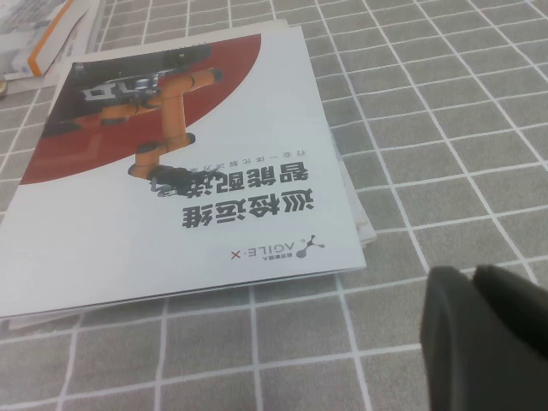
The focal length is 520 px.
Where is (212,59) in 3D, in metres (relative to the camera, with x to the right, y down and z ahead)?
(-0.047, -0.131, 0.449)

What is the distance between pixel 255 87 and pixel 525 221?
215mm

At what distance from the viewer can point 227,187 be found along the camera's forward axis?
32.1 centimetres

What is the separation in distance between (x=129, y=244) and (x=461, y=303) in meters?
0.240

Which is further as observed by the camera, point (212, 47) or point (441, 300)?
point (212, 47)

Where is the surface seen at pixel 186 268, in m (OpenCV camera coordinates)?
(-0.043, 0.031, 0.277)

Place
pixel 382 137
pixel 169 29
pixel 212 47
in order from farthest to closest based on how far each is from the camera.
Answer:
1. pixel 169 29
2. pixel 212 47
3. pixel 382 137

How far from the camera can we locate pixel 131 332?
277mm

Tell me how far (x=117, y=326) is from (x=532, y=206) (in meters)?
0.247

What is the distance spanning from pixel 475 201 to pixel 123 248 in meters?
0.210

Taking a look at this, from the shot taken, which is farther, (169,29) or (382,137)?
(169,29)

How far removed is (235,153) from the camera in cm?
34.6

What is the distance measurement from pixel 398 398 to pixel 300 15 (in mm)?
430

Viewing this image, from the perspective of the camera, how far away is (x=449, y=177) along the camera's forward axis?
334 millimetres

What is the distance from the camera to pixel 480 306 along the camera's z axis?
0.081 m

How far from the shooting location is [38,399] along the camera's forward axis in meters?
0.257

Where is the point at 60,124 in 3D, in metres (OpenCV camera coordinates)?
(-0.158, -0.067, 0.400)

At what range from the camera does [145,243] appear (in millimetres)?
295

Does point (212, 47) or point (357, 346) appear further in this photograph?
point (212, 47)

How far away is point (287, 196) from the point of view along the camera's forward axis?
307 millimetres

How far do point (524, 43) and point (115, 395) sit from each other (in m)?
0.423

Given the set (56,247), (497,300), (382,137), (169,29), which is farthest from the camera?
(169,29)

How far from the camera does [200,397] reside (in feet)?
0.804
